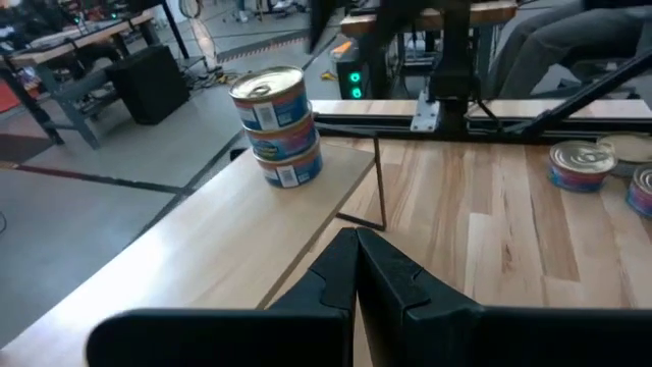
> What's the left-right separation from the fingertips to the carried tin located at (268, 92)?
Left 7.4 centimeters.
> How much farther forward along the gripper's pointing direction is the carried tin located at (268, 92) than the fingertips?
26.3 centimeters.
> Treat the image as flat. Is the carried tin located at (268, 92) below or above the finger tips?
Above.
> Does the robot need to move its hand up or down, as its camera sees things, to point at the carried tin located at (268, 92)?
Up.
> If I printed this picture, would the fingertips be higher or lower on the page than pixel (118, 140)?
Lower.
